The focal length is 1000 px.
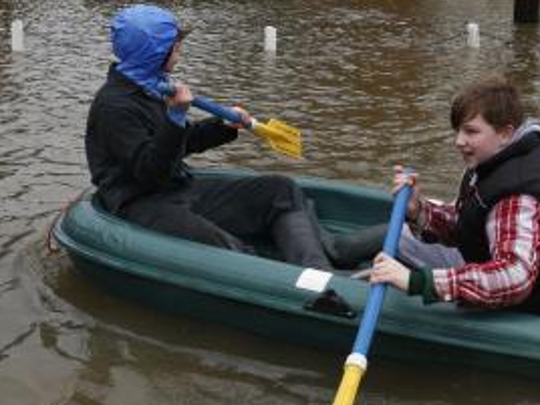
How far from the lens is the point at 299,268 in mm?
4565

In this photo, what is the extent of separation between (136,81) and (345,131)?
4607 mm

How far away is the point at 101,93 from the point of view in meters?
5.18

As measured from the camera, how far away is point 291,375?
4616 millimetres

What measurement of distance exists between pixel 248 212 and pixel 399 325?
4.41ft

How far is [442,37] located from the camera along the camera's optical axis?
58.0ft

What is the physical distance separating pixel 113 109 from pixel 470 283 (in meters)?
2.10

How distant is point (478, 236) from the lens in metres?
4.19

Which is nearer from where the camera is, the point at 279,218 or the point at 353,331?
the point at 353,331

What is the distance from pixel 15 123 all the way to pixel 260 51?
612 centimetres

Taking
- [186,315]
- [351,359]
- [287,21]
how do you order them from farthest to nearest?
[287,21] → [186,315] → [351,359]

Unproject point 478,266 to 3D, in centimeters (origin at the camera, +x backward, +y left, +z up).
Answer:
(-402, -84, -26)

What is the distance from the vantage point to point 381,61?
14386 millimetres

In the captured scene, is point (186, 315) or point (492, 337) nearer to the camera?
point (492, 337)

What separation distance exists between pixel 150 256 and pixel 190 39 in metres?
12.3

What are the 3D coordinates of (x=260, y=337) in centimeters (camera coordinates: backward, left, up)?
(-485, 3, -63)

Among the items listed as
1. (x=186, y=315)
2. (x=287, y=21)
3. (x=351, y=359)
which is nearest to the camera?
(x=351, y=359)

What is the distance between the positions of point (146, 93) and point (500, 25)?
16.2 metres

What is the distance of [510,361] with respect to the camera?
4103 mm

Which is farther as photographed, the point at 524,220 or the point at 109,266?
the point at 109,266

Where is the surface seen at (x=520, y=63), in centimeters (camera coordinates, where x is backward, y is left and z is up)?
(-1450, -373, 206)

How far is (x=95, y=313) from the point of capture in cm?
532

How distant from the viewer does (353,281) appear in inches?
174
